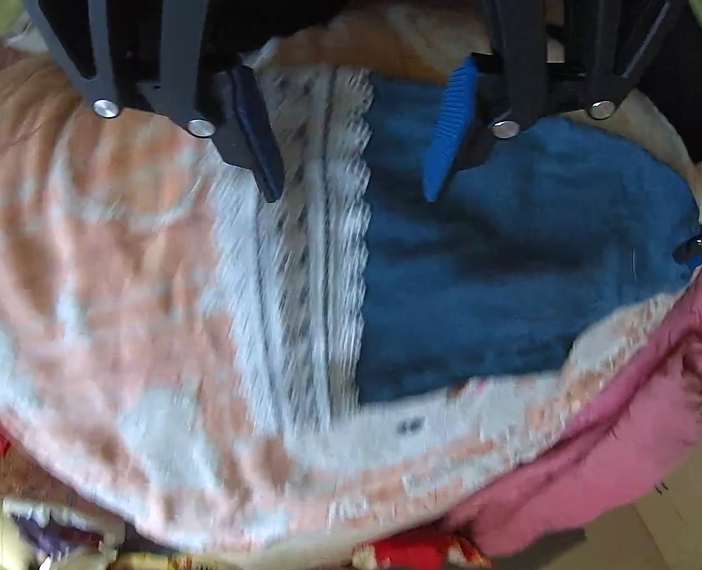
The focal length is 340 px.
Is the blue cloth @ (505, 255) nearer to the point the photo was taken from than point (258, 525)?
yes

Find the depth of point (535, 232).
204 mm

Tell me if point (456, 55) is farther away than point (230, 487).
no

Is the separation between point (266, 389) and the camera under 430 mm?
yes

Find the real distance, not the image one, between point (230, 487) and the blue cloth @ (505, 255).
333 mm

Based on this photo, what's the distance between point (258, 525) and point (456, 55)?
631 mm

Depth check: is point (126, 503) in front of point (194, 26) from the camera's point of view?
no

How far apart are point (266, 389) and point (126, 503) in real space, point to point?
327 mm

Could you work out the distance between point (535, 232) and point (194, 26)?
222 mm

